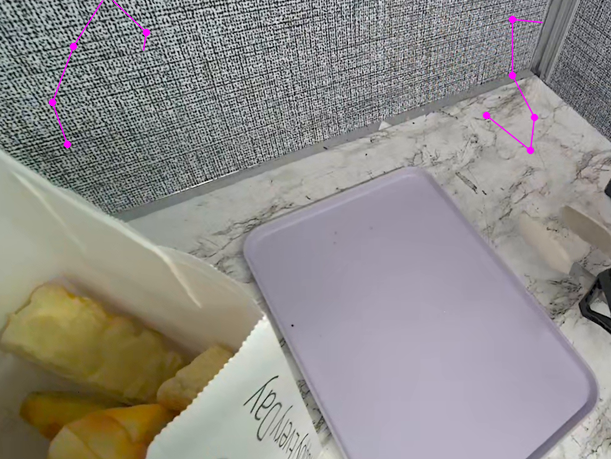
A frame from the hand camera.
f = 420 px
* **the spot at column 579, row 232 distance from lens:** 50.2 cm.
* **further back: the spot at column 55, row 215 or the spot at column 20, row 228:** The spot at column 20, row 228.
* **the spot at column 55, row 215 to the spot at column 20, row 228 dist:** 6.8 cm.
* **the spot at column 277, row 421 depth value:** 24.5 cm.
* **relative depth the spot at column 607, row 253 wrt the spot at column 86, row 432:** 23.8 cm.
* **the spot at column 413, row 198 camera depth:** 56.0 cm.
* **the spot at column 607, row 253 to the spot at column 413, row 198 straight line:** 28.0 cm.
